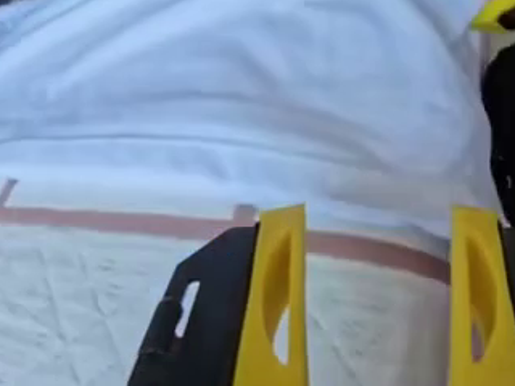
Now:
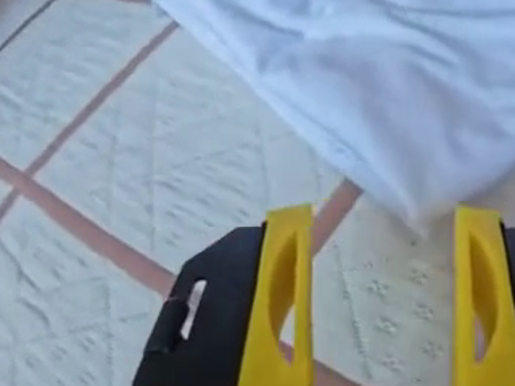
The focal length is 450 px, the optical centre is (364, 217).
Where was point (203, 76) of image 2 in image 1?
[19, 311]
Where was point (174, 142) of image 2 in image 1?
out of view
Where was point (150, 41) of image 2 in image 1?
out of view
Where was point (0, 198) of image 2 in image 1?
out of view
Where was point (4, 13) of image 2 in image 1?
out of view
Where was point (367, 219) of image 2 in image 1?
out of view
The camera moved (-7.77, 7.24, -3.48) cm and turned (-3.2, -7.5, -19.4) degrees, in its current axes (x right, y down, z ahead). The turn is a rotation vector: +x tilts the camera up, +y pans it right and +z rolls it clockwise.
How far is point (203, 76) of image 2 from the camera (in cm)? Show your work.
Match in image 1: (19, 311)
Lens distortion: too large to triangulate
Depth by eye ≈ 28.9 cm
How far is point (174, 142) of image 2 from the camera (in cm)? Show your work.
Match in image 1: out of view, so can't triangulate
Depth by eye ≈ 26.5 cm
